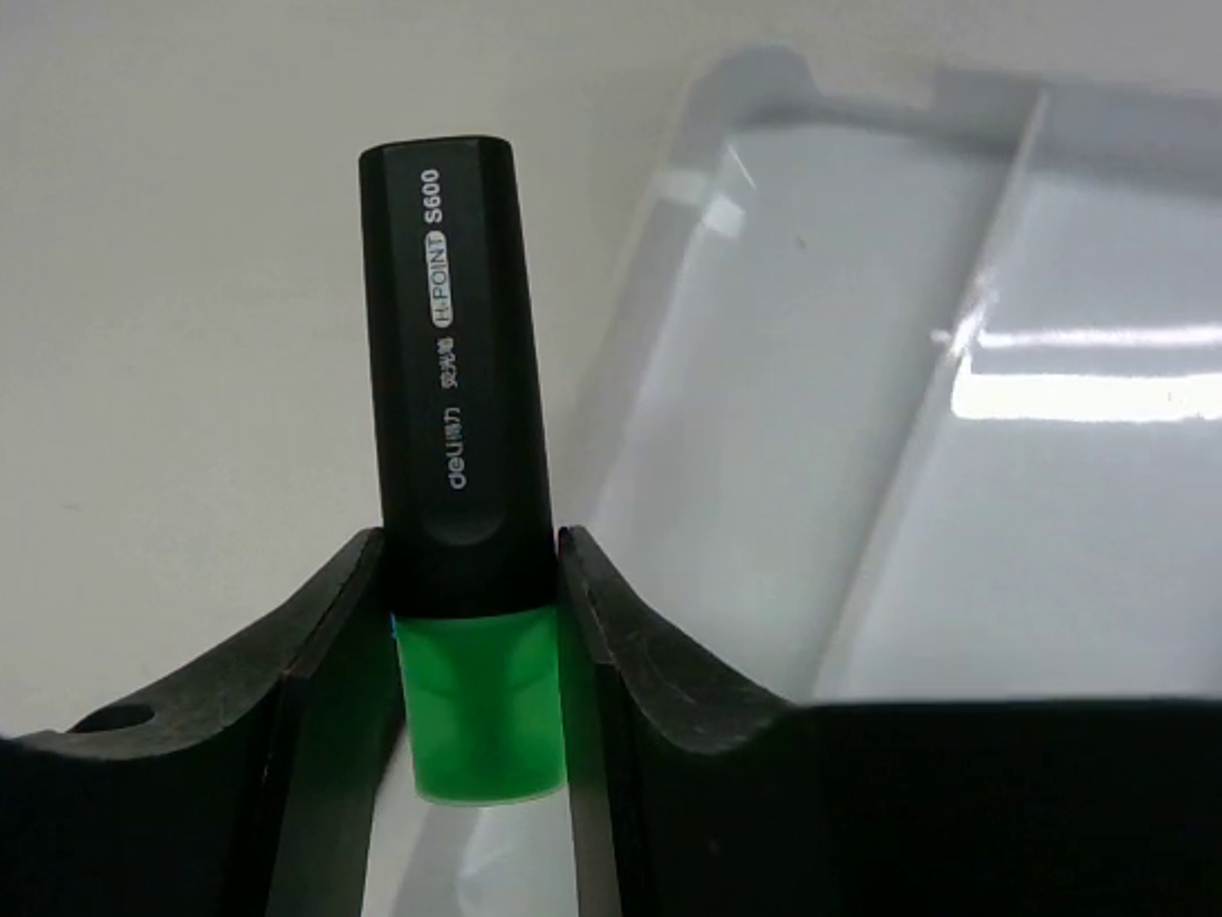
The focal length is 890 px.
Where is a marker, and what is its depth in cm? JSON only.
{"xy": [467, 568], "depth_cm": 12.8}
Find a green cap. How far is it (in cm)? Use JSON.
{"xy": [483, 675], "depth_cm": 12.9}
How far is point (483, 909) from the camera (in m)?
0.264
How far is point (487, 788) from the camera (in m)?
0.132
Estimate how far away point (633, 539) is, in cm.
25.4
